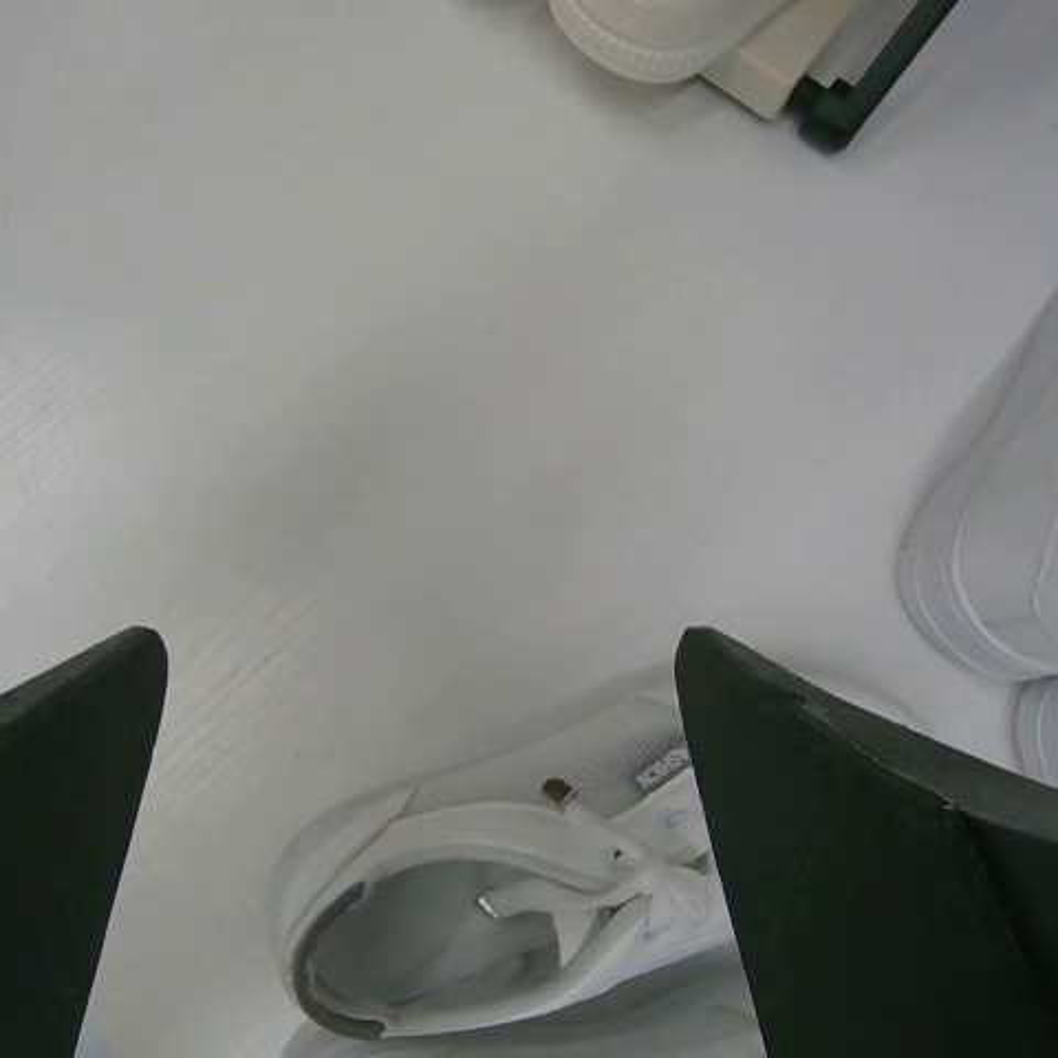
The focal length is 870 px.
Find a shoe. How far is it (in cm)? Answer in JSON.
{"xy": [1021, 567], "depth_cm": 28.4}
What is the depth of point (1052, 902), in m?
0.061
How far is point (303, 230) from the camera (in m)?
0.371
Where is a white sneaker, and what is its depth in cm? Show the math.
Position in the image: (497, 891)
Opposite edges: (454, 769), (550, 1011)
Apparent size = √((550 - 454)² + (1011 - 769)²) = 260 px
True size ≈ 7.6 cm
Depth = focal length · true size / apparent size = 870 · 7.6 / 260 = 25.4 cm
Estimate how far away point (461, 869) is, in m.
0.260
